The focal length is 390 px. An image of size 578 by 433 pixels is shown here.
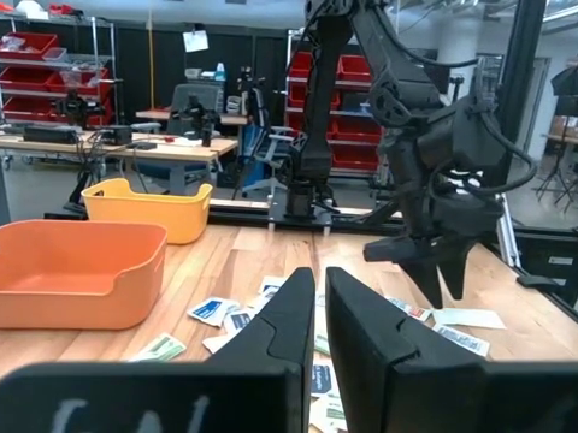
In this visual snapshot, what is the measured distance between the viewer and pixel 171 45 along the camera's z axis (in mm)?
4557

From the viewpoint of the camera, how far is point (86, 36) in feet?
14.587

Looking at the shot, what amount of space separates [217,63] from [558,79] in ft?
13.262

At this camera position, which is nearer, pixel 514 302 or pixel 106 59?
pixel 514 302

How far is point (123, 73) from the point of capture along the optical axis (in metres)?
4.538

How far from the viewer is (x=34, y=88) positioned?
4248mm

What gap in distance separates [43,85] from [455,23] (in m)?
4.532

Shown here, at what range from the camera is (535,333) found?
1.521 feet

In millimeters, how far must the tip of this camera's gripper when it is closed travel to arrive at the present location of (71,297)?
364

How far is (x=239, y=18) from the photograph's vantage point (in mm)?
4521

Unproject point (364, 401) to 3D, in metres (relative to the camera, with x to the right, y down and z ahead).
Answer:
(0.014, 0.034, 0.072)

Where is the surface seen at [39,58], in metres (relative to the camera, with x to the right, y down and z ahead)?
(-2.722, -1.724, 4.196)

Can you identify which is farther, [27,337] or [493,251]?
[493,251]

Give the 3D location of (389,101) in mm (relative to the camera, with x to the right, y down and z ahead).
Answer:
(120, -137, 466)

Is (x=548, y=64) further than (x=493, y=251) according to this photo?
Yes

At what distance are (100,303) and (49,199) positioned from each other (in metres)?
3.454

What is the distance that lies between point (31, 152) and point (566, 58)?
18.789ft

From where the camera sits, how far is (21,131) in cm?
216.8

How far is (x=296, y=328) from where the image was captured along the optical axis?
0.227 feet

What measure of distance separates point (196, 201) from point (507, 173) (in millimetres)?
575

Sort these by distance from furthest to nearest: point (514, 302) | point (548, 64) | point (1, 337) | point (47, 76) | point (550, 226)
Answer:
point (548, 64)
point (47, 76)
point (550, 226)
point (514, 302)
point (1, 337)

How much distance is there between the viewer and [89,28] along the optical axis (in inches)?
174.45

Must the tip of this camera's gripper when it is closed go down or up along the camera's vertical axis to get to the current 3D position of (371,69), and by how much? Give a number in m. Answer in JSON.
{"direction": "up", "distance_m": 0.213}

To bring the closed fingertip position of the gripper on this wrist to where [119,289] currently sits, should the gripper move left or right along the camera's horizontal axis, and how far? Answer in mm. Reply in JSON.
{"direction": "left", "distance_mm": 180}

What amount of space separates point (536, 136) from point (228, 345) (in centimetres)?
580.6

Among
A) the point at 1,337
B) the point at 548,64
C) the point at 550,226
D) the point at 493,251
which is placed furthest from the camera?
the point at 548,64

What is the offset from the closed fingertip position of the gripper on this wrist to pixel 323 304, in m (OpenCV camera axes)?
(0.035, 0.094, 0.393)
